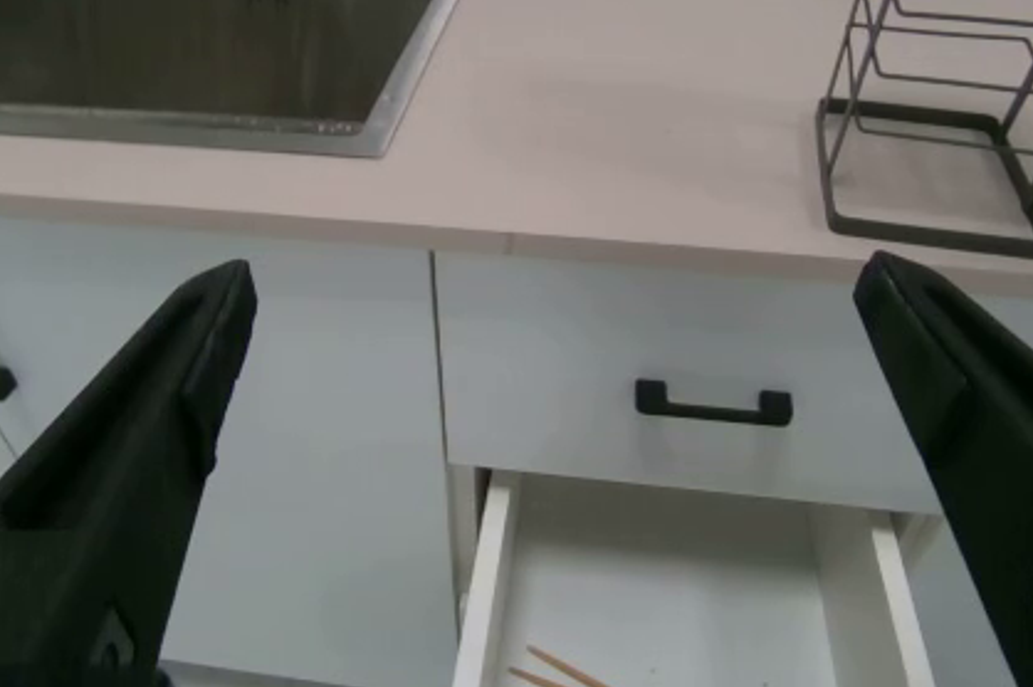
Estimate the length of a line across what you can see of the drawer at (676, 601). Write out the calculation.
True span ≈ 31.8 cm
Edges: (468, 601), (910, 601)
Span in pixels = 910 - 468 = 442 px
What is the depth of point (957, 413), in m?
0.104
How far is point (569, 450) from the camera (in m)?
0.580
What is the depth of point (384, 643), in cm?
80.0
